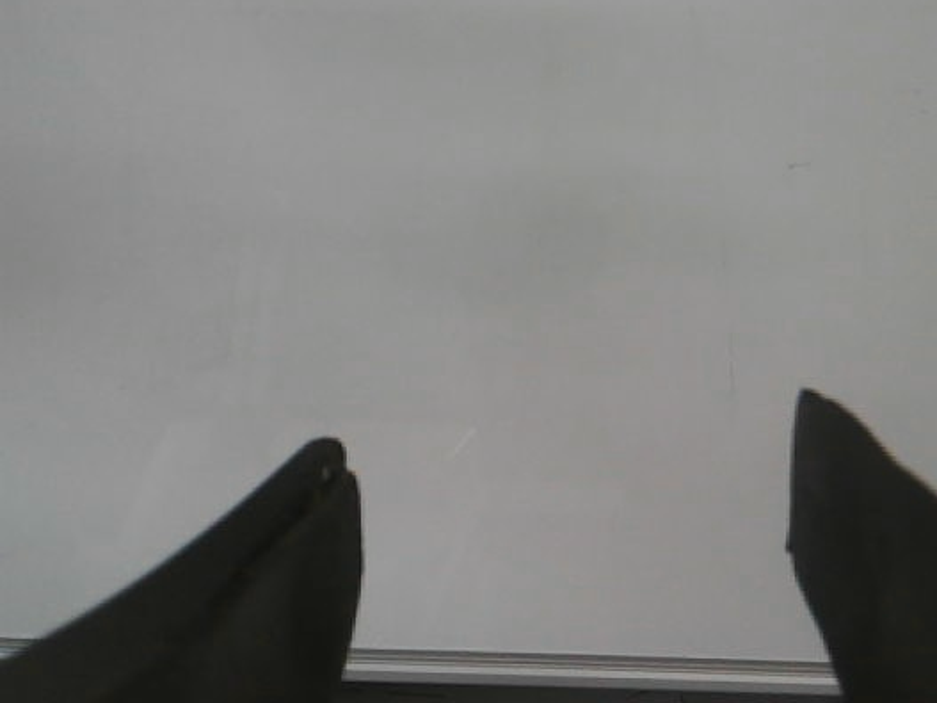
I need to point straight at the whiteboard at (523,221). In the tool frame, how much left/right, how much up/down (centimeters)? Go 2.1 centimeters left and 4.3 centimeters down.
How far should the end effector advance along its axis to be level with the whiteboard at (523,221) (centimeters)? 24.5 centimeters or so.
